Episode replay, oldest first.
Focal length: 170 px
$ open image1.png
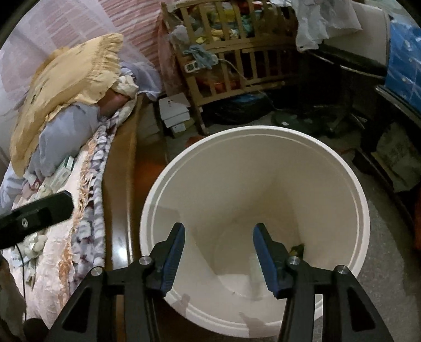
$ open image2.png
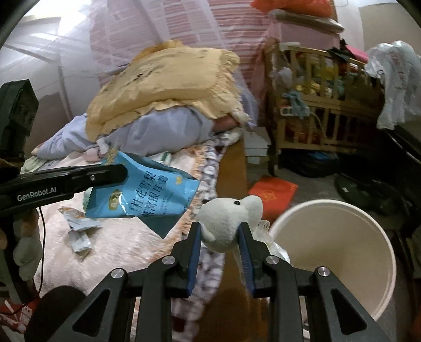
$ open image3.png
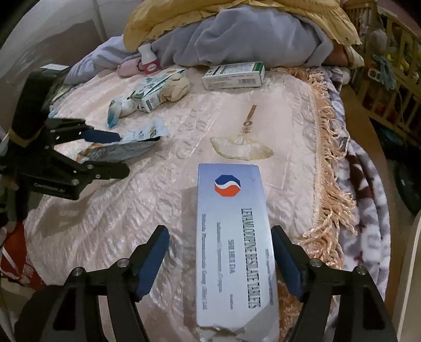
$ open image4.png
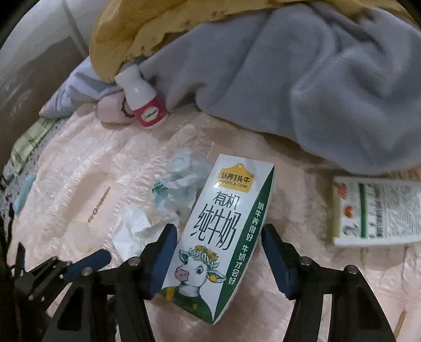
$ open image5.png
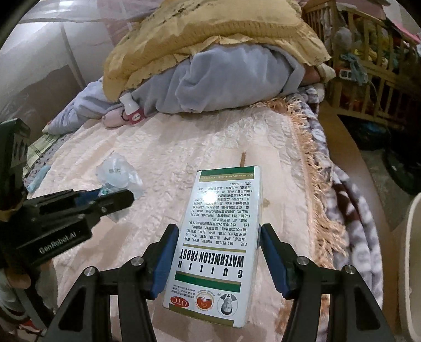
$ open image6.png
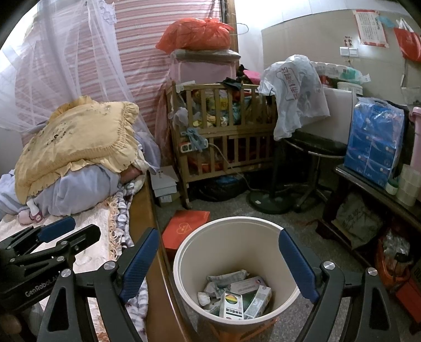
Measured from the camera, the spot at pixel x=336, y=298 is 1.6 inches away.
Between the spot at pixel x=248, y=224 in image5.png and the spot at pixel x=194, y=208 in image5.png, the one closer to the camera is the spot at pixel x=248, y=224 in image5.png.
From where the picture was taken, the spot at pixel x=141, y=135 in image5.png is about 16.0 inches away.
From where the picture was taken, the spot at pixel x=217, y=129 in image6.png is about 42.0 inches away.
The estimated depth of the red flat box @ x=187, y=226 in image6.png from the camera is 34.7 inches.
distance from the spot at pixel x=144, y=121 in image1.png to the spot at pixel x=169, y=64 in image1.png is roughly 39.2 inches
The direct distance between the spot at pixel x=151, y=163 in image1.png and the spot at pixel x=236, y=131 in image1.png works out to 9.1 inches.
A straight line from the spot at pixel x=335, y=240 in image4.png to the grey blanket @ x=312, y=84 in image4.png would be 3.8 inches long.
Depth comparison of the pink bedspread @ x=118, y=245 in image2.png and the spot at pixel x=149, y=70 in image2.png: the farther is the spot at pixel x=149, y=70 in image2.png.
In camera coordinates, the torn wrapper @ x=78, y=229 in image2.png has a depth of 10.2 inches.
